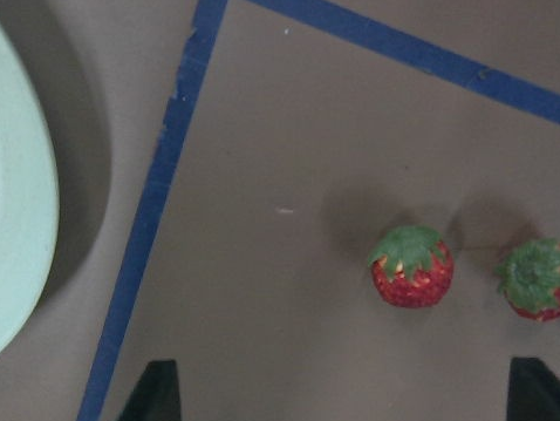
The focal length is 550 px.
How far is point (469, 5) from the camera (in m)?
0.191
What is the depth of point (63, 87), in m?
0.200
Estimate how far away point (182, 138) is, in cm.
20.8
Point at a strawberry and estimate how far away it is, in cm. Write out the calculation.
Pixel: (411, 262)
Endpoints: (370, 266), (452, 266)
Size in the image = 452 - 370 = 82 px
Physical size: about 3.0 cm
Distance = focal length * physical size / size in the image = 550 * 3.0 / 82 = 20.1 cm
